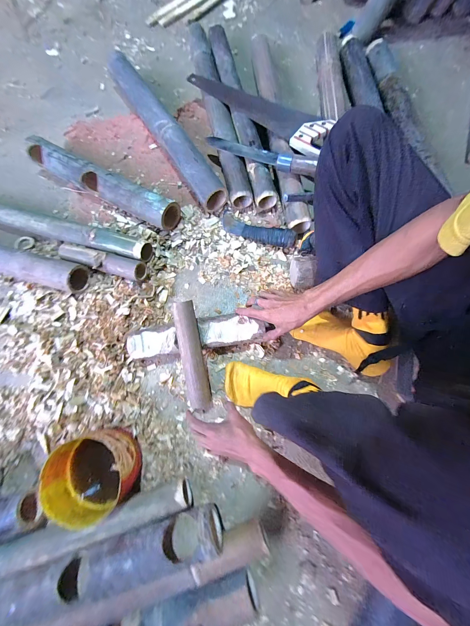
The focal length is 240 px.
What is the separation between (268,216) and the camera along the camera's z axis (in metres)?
0.632

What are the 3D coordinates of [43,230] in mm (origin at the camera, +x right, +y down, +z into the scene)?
(-483, -207, 596)

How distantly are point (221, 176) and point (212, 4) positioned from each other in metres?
0.667

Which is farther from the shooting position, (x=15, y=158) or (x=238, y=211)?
(x=15, y=158)

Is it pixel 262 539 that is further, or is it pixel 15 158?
pixel 15 158

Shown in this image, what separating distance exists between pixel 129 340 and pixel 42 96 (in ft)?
2.903

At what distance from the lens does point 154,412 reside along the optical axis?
1.774ft

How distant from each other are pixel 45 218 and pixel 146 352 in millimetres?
434

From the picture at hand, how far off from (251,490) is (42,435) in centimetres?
46.8

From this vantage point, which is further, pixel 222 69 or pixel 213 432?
pixel 222 69

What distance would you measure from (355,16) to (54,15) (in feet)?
3.441

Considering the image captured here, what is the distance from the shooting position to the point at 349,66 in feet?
2.172

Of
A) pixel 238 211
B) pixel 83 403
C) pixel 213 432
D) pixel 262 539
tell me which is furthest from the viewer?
pixel 238 211

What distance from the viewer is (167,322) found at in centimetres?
58.7

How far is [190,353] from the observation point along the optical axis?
50.0cm

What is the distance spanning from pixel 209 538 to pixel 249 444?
19.0 cm

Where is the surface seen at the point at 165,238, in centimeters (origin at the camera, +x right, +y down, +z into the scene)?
(-18.3, -19.5, 61.9)

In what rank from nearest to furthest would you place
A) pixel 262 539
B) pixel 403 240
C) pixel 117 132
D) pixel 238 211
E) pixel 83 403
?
pixel 403 240
pixel 262 539
pixel 83 403
pixel 238 211
pixel 117 132

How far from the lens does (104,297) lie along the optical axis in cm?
56.5

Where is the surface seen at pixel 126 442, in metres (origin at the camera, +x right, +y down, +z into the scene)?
(-0.223, 0.265, 0.485)

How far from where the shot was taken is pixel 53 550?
0.439 m

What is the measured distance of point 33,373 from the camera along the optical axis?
549mm

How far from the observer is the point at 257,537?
45.0cm
